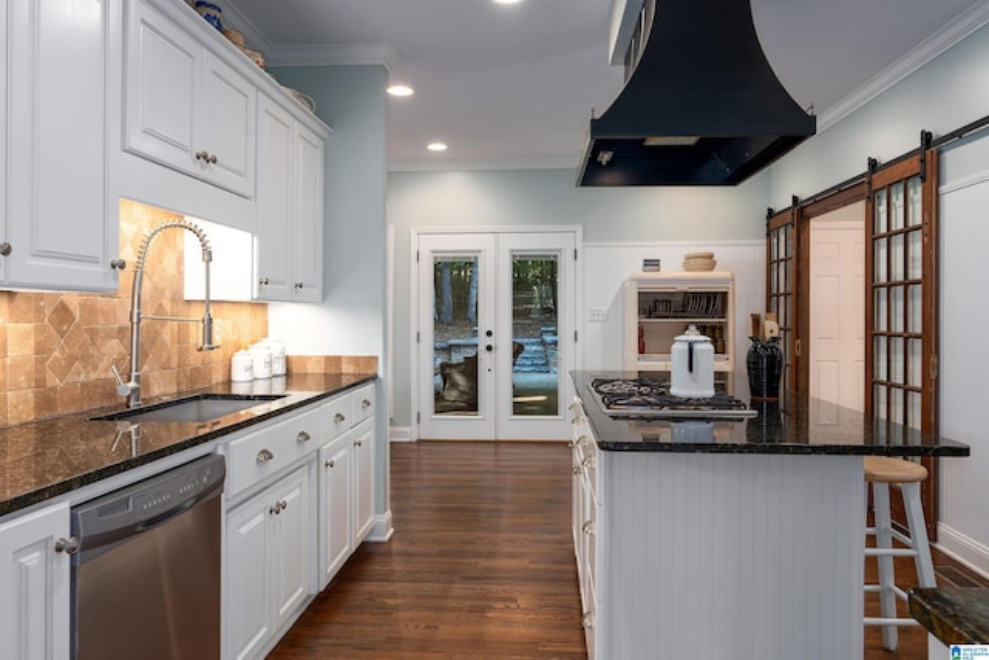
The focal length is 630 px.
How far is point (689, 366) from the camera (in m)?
2.324
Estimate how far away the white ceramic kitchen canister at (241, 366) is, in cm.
317.0
